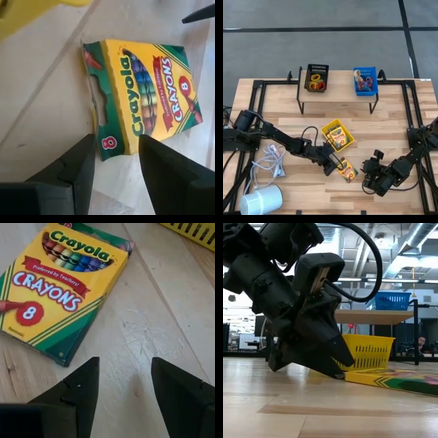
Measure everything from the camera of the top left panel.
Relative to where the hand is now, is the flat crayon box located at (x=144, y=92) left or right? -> From what I can see, right.
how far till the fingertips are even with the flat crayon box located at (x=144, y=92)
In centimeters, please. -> Looks like 2.3 centimeters.
